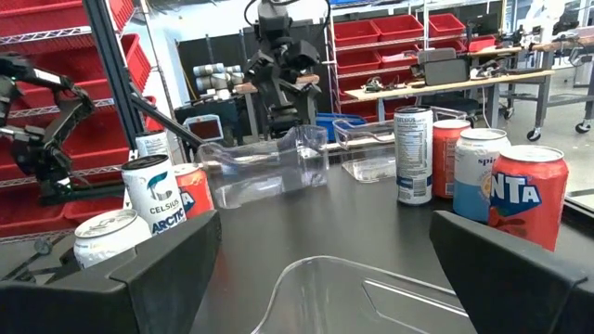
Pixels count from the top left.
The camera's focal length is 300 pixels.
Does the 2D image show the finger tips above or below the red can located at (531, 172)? below
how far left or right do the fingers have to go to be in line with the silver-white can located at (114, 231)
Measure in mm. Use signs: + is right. -181
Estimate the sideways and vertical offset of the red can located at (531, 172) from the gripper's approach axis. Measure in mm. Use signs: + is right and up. (+221, -52)
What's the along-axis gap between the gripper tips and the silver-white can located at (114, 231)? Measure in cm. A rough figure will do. 14
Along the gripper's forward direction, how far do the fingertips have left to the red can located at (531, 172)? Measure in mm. 182
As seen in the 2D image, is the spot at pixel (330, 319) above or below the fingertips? below
